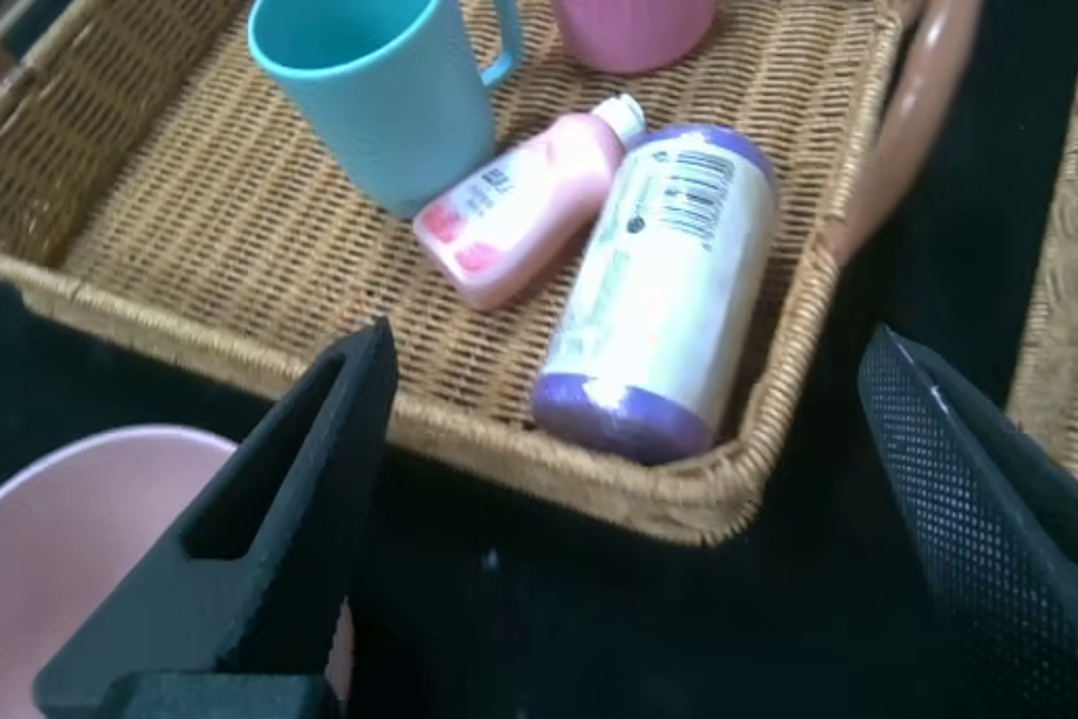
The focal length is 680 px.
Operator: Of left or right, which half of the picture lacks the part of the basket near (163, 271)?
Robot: Right
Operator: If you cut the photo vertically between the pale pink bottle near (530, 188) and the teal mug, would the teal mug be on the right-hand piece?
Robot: No
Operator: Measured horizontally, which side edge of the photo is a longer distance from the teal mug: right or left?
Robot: Right
